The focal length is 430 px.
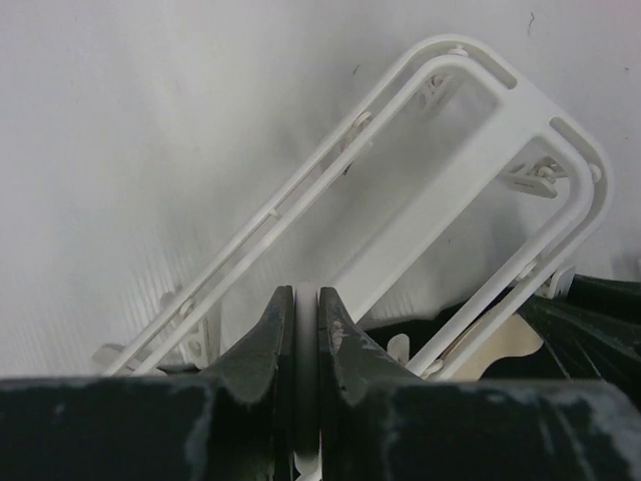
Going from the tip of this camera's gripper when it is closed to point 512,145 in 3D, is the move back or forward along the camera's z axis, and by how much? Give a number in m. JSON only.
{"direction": "forward", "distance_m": 0.068}

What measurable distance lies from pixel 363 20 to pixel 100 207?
21.7 centimetres

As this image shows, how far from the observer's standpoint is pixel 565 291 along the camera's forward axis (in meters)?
0.240

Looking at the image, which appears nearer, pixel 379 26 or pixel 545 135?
pixel 545 135

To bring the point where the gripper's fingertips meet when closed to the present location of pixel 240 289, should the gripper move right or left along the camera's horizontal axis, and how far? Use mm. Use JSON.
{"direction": "left", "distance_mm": 49}

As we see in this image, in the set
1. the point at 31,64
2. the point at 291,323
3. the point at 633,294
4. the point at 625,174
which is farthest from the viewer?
the point at 625,174

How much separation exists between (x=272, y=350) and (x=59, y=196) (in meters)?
0.246

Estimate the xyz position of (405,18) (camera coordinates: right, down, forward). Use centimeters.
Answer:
(5.9, -15.6, 30.4)

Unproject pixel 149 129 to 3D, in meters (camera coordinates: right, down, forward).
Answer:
(-0.112, -0.072, 0.280)

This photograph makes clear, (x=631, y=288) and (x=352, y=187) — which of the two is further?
(x=352, y=187)

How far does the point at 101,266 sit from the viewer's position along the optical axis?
0.908 ft

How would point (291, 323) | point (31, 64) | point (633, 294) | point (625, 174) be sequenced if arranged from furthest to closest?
point (625, 174), point (31, 64), point (633, 294), point (291, 323)

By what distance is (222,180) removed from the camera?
287 millimetres

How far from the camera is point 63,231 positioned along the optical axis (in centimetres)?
27.3

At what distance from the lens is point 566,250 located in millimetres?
218

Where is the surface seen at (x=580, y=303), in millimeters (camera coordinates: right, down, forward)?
(140, 34, 234)

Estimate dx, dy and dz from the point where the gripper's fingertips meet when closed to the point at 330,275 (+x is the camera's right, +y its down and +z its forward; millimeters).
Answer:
(10, 5, 149)

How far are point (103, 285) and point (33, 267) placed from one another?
0.044 m

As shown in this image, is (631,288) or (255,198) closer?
(631,288)

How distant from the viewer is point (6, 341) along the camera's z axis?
269mm

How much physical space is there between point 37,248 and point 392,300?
23.5cm

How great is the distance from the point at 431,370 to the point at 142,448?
8.22 inches

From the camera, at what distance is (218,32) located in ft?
0.939

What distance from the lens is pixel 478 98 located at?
1.024 ft

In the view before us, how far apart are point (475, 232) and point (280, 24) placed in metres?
0.198

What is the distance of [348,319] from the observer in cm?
11.1

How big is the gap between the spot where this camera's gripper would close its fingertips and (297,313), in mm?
34
